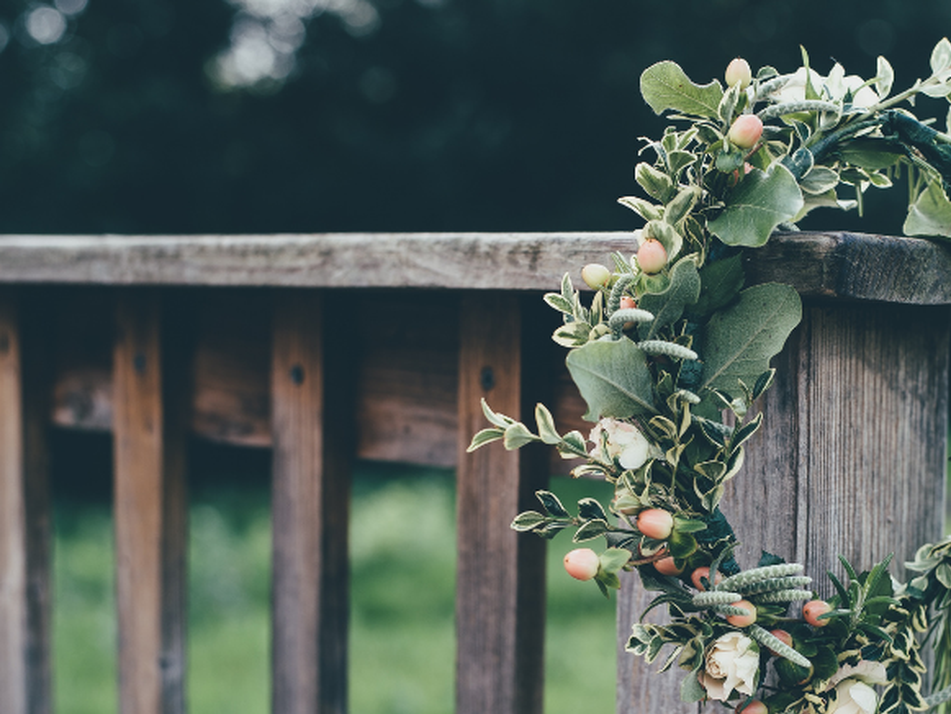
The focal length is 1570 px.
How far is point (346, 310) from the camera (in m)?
0.738
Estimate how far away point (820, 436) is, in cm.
56.1
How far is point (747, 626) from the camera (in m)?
0.510
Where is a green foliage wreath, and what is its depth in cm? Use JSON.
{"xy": [721, 369], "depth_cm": 51.8}
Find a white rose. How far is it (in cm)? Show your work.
Location: (829, 82)
Edge pixels: (773, 94), (871, 87)
Apparent size = √((871 - 773)² + (94 - 87)²) = 98 px
True size ≈ 3.4 cm
Distance = focal length · true size / apparent size = 1570 · 3.4 / 98 = 54.5 cm
